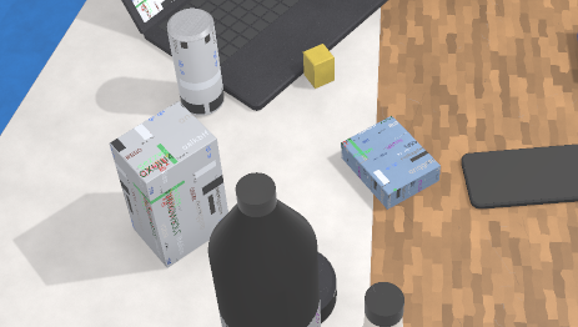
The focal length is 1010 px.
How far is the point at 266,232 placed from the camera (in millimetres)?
769

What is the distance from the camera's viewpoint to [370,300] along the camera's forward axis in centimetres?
78.5

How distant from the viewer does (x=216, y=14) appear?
51.24 inches

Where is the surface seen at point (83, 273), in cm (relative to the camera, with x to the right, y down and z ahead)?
(-22.2, 11.9, 108.2)

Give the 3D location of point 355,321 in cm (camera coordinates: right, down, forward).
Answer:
(6.6, 15.9, 103.5)

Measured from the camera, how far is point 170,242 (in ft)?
3.460

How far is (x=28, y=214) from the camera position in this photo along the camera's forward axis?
1134 millimetres

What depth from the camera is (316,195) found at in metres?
1.134

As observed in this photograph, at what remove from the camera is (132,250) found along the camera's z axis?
1.098 meters

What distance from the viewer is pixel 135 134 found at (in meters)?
1.001

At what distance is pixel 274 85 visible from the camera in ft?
4.007
